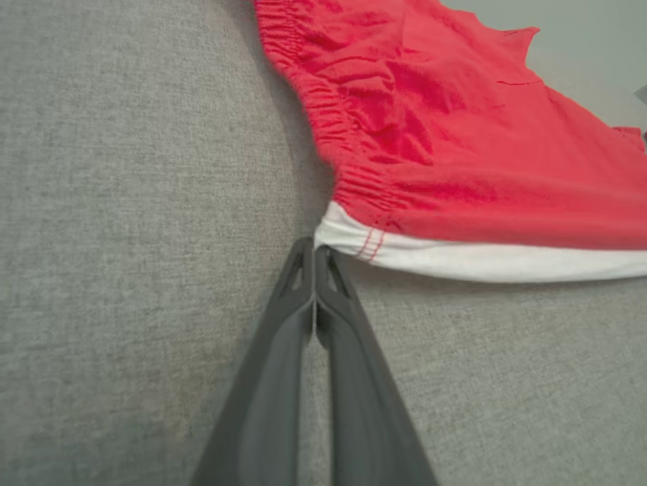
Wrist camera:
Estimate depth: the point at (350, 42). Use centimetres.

About 15.6 cm.

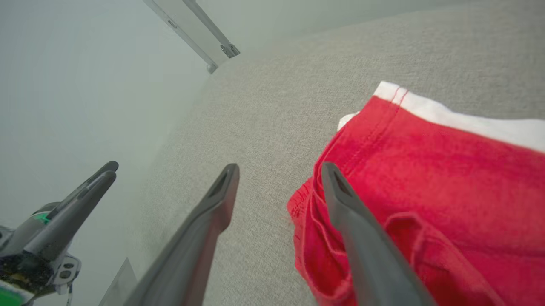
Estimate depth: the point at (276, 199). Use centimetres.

About 19.6 cm.

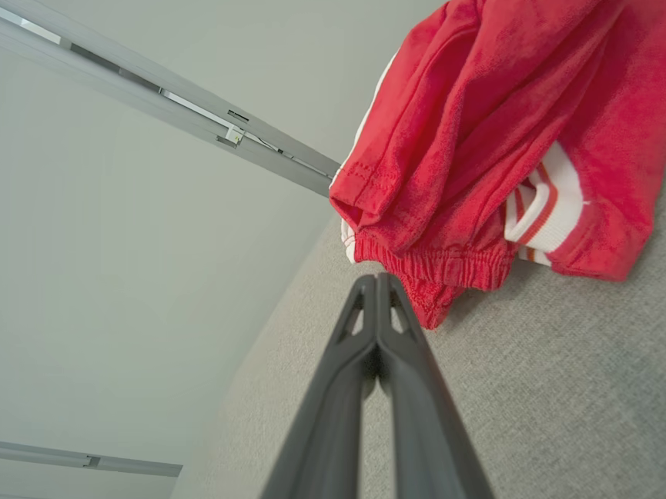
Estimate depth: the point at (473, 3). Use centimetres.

About 13.2 cm.

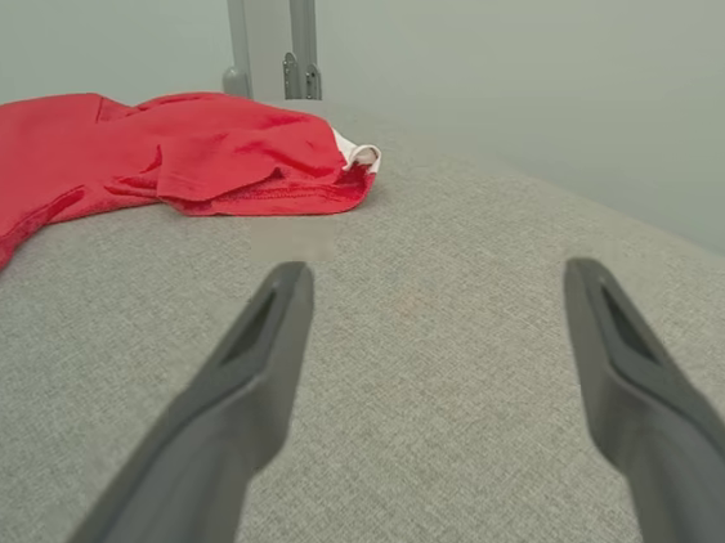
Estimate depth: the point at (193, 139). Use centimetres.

About 40.5 cm.

